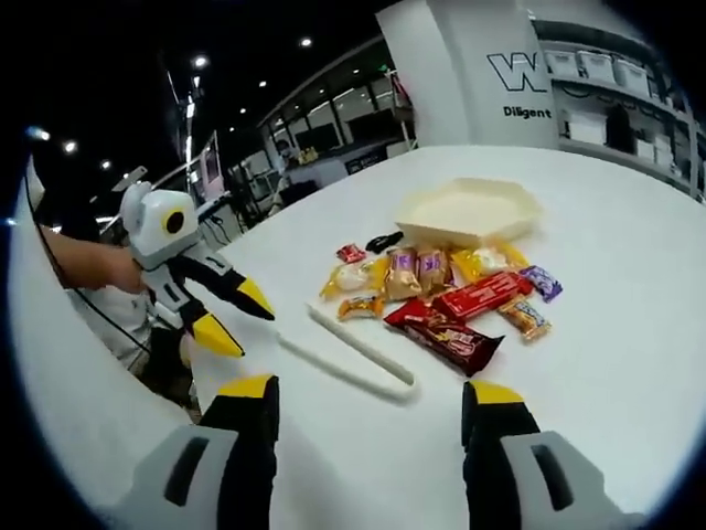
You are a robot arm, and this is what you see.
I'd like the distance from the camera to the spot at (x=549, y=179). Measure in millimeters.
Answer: About 370 mm.
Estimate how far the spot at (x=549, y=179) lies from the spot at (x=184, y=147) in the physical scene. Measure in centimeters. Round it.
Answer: Close to 587 cm.
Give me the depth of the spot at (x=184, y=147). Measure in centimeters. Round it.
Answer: About 332 cm.
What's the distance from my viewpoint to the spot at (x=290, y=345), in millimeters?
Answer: Roughly 210 mm from the viewpoint.
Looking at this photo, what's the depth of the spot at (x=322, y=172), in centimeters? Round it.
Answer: 231 cm.
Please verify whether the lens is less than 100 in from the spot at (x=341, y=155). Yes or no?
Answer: Yes.
